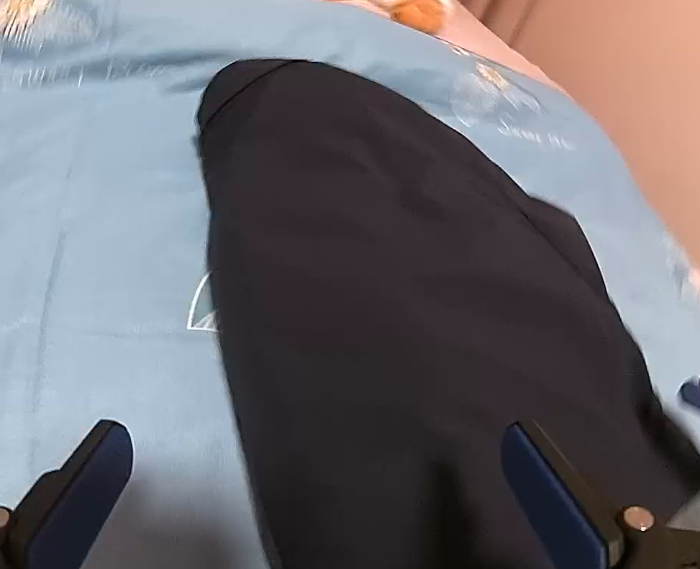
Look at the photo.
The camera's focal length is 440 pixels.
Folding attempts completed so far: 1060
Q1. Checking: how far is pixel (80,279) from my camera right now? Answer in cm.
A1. 20.4 cm

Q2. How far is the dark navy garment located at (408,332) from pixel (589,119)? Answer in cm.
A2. 73.4 cm

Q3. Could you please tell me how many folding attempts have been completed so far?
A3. 1060 folding attempts

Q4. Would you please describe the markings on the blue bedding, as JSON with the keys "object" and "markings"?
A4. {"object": "blue bedding", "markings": "pale flower-like prints and white lettering"}

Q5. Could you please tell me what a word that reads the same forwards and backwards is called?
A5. Such a word is called a palindrome.

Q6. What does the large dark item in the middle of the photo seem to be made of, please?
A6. It seems to be made of a smooth, dark fabric.

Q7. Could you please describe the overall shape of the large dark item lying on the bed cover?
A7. It is a long shape that is narrower and rounded at the far end and widens toward the camera.

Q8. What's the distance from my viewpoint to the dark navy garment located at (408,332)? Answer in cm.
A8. 17.9 cm

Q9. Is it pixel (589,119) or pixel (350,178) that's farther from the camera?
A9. Pixel (589,119)

